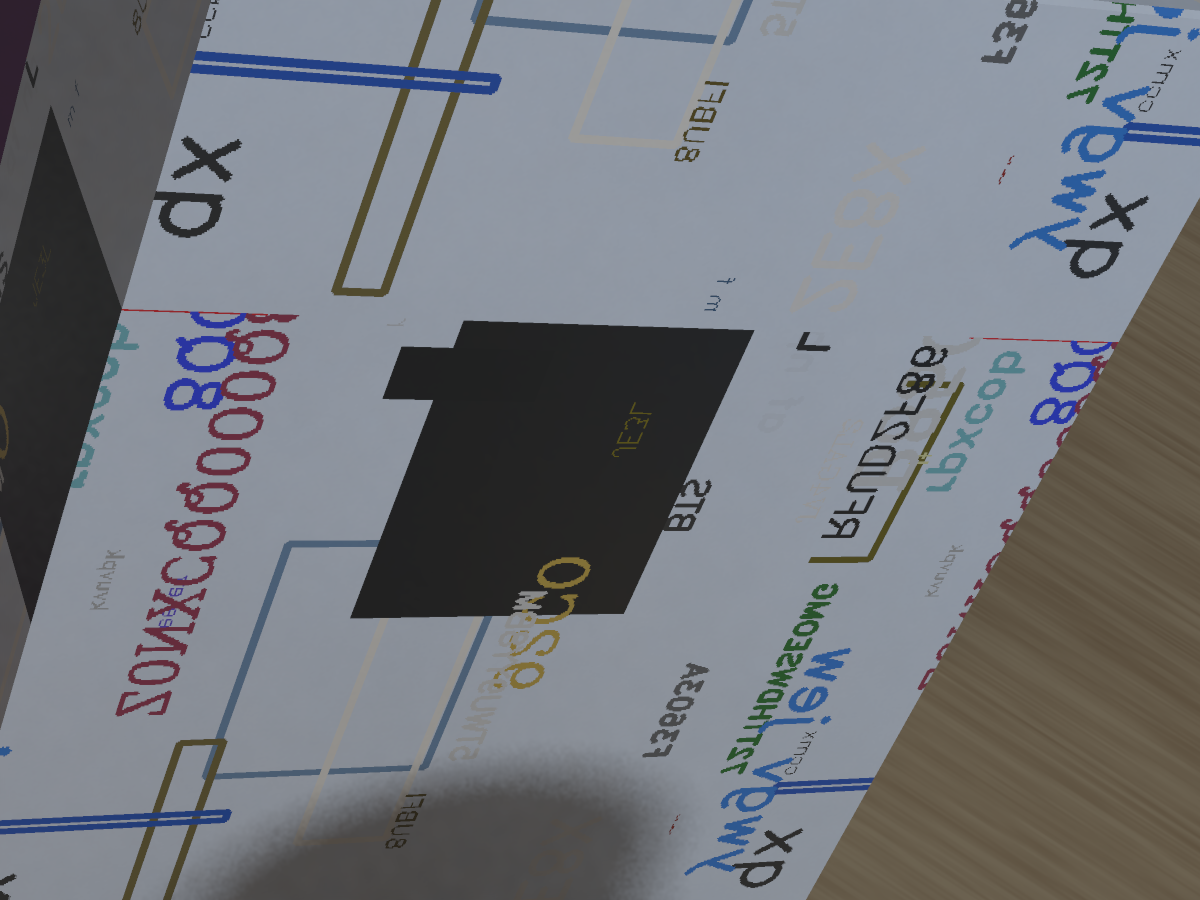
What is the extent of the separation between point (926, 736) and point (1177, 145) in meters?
0.225

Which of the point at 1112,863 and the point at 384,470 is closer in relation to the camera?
the point at 384,470

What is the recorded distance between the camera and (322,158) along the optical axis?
0.349m

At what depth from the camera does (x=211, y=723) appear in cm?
41.3

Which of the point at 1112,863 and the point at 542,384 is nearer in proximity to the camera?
the point at 542,384

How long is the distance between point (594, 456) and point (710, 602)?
41 mm

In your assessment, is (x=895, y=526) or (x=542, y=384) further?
(x=895, y=526)

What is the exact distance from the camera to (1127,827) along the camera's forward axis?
0.599 m

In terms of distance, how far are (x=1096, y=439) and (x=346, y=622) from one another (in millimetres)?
333

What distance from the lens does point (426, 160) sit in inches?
13.95

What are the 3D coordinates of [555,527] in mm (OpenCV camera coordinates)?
(-6, 11, 409)

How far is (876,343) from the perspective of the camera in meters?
0.405

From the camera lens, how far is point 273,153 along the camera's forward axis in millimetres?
346

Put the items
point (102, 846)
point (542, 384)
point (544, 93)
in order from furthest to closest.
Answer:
1. point (102, 846)
2. point (542, 384)
3. point (544, 93)

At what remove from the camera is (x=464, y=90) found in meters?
0.349

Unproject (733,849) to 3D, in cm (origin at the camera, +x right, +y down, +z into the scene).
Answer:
(2.2, 6.5, 48.0)

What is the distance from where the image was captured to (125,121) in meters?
0.354

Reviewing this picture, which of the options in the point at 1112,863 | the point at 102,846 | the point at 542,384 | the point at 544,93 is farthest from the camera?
the point at 1112,863

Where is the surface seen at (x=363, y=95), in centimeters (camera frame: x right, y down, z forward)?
(-2.8, -4.2, 34.4)

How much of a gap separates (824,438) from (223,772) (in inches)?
3.89

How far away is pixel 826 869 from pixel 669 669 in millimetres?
133

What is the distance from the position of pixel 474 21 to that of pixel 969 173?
0.261 ft

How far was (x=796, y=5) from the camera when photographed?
0.357 meters
